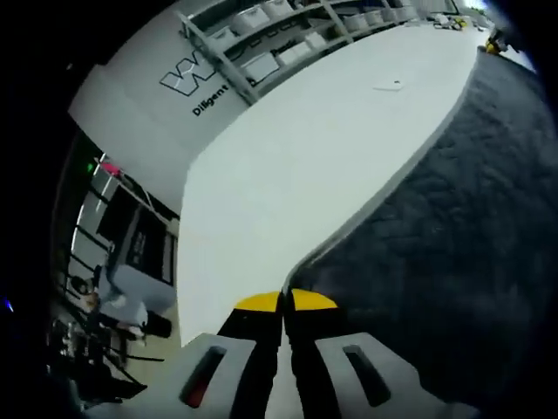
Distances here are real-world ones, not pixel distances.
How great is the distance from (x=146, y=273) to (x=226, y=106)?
2276 millimetres

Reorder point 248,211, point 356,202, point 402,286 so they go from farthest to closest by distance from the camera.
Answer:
point 248,211, point 356,202, point 402,286

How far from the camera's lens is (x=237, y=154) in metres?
0.395

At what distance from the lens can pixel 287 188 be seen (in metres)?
0.219

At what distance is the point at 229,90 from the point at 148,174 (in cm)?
163.1

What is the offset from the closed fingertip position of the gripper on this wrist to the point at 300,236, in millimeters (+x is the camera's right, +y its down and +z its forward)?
(19, -26, 43)

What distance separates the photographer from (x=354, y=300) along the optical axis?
101 mm

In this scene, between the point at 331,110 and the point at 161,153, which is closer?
the point at 331,110

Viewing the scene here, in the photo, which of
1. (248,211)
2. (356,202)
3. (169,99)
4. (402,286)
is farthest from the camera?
(169,99)

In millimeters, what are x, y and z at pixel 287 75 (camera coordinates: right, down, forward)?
(71, -1907, 2158)

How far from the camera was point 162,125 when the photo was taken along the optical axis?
1933 mm

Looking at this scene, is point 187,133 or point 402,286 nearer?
point 402,286

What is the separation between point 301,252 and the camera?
156 mm

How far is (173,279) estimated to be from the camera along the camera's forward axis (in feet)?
5.420

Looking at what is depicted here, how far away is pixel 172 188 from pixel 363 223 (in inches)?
109.53

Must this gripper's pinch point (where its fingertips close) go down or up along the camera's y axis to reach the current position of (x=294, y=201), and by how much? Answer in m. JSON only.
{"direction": "up", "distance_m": 0.059}

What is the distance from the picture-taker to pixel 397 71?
244 millimetres

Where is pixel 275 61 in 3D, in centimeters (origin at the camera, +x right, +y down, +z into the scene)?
(-9.0, -183.5, 177.6)

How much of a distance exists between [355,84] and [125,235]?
213.3 cm

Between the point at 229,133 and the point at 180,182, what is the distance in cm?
220.2

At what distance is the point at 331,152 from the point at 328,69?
0.480 meters

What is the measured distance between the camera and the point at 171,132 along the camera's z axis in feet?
6.664

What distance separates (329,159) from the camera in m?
0.206

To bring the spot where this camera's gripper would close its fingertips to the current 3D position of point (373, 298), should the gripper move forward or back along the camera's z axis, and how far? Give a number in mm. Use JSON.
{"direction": "back", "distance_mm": 29}

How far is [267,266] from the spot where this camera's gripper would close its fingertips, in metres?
0.046

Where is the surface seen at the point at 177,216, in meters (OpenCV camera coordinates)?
(-1.584, 0.122, 2.481)
